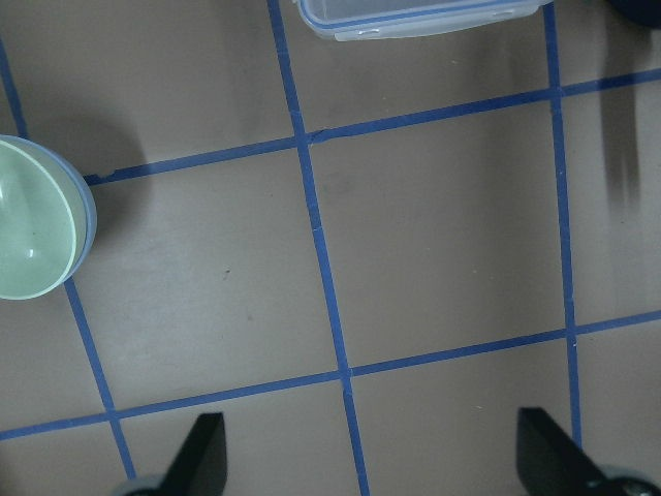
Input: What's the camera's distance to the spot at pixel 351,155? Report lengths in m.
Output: 0.445 meters
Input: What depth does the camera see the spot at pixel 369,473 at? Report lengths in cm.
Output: 52.4 centimeters
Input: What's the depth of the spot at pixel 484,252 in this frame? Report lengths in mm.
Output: 471 millimeters
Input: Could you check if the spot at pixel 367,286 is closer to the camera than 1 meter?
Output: Yes
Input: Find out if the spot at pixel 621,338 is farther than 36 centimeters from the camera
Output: Yes
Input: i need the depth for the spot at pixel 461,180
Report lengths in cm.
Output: 45.4 centimeters
